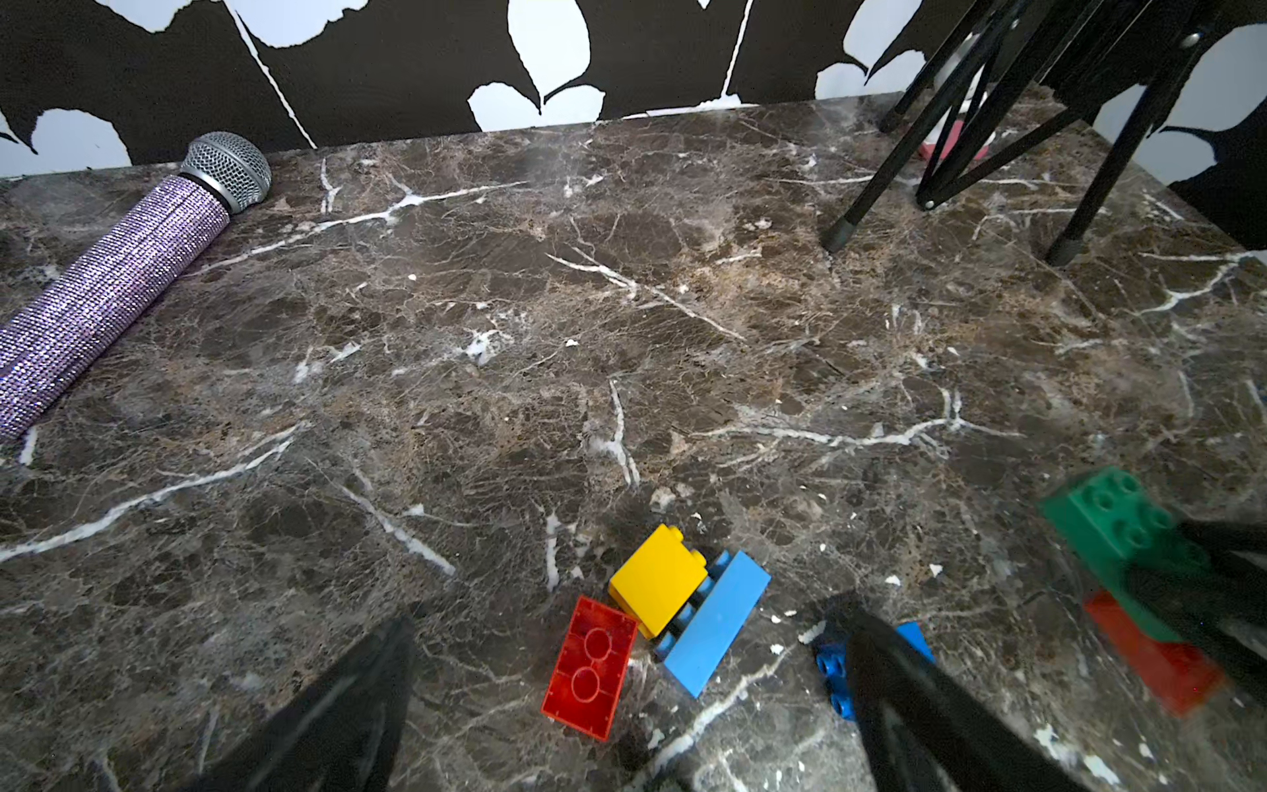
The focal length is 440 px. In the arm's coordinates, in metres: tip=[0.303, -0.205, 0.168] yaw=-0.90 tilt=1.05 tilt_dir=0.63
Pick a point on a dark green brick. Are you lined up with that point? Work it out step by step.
Dark green brick: at (1110, 529)
Going straight down, the gripper lands at: (601, 668)
Offset right in the picture ≈ 0.222 m
Offset up in the picture ≈ 0.046 m
Picture right, in the arm's axes = (cos(yaw), sin(yaw)) = (cos(-0.90), sin(-0.90)) = (0.622, -0.783)
Picture up, in the arm's axes = (-sin(yaw), cos(yaw)) = (0.783, 0.622)
Move = offset right × picture right + offset up × picture up = 0.222 × (0.622, -0.783) + 0.046 × (0.783, 0.622) = (0.174, -0.145) m
New position = tip + move = (0.303, -0.205) + (0.174, -0.145) = (0.477, -0.350) m
Distance to move = √(0.174² + (-0.145)²) = 0.226 m
Lined up (within 0.02 m)? 0.226 ≥ 0.02, so no
